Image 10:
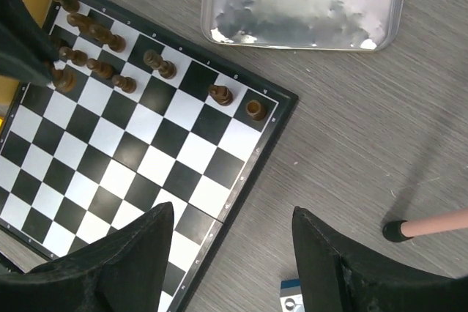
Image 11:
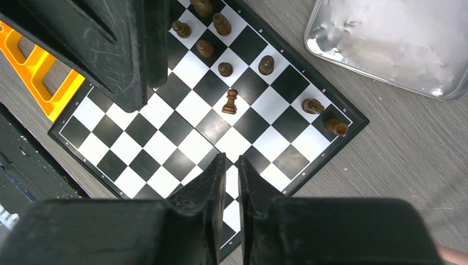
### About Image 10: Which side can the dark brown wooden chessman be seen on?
left

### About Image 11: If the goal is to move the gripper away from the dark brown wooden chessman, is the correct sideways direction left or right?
left

